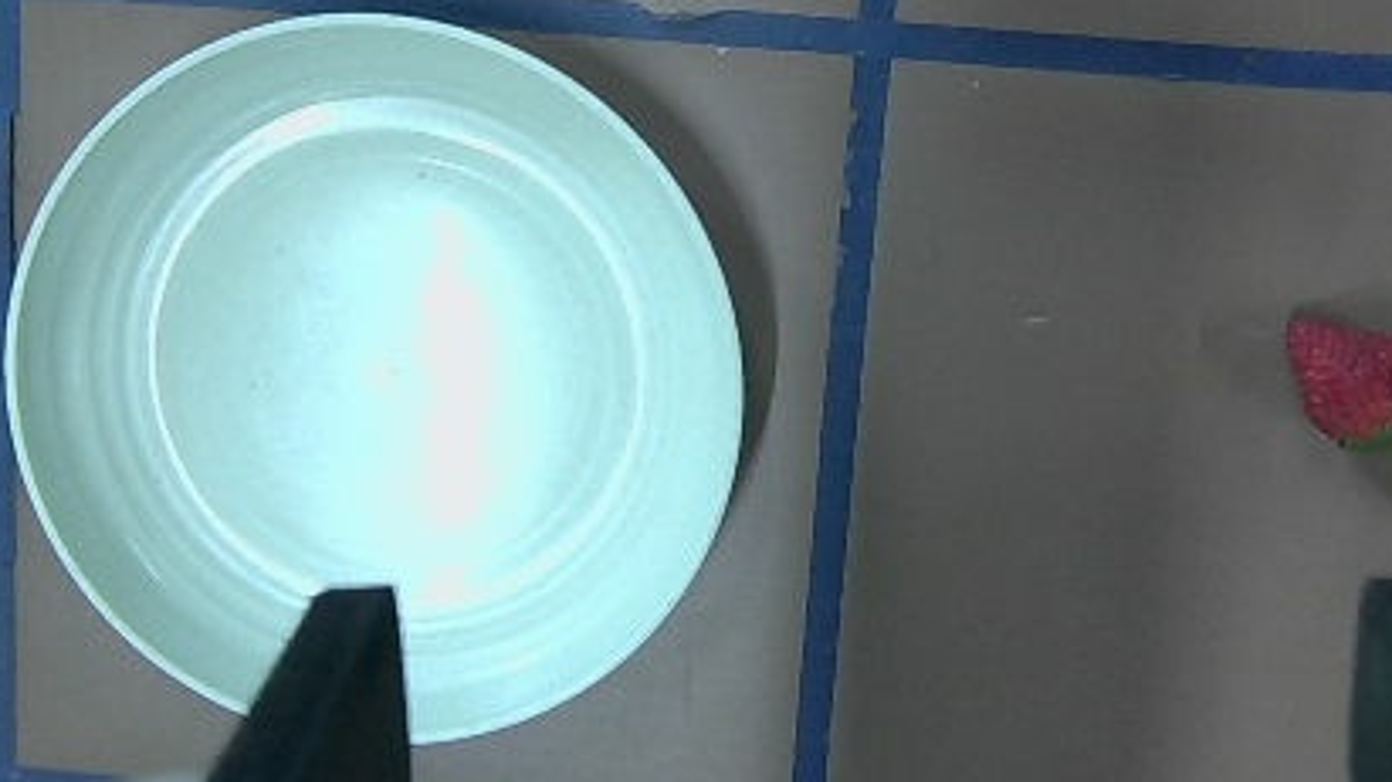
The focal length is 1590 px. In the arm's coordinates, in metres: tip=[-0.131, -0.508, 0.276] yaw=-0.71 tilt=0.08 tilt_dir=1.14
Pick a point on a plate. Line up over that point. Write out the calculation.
Plate: pixel (370, 306)
Where the gripper would land: (849, 243)
Gap right in the picture ≈ -0.131 m
Gap up in the picture ≈ -0.015 m
Picture right, in the arm's axes = (cos(yaw), sin(yaw)) = (cos(-0.71), sin(-0.71)) = (0.758, -0.652)
Picture up, in the arm's axes = (-sin(yaw), cos(yaw)) = (0.652, 0.758)
Move = gap right * picture right + gap up * picture up = -0.131 * (0.758, -0.652) + (-0.015) * (0.652, 0.758) = (-0.109, 0.074) m
New position = tip + move = (-0.131, -0.508) + (-0.109, 0.074) = (-0.240, -0.434) m
Length of the move = sqrt((-0.109)^2 + 0.074^2) = 0.132 m
Lined up before the move (within 0.02 m)? 0.132 >= 0.02, so no
